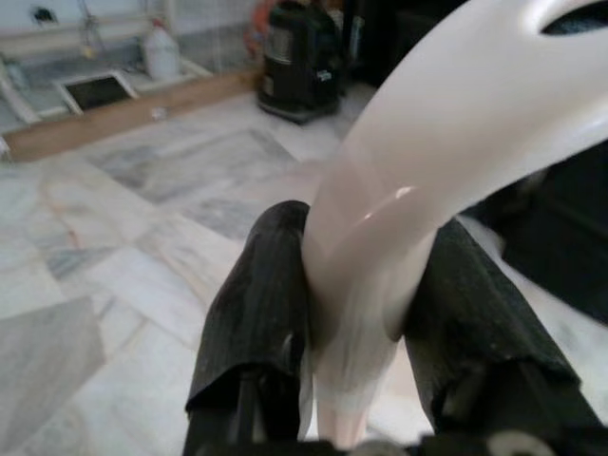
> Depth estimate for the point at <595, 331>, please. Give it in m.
0.950 meters
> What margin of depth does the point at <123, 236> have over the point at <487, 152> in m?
1.006 meters
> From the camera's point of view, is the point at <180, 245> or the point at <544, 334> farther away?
the point at <180, 245>
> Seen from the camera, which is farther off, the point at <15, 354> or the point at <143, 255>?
the point at <143, 255>
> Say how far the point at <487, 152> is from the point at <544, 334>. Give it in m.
0.047 meters
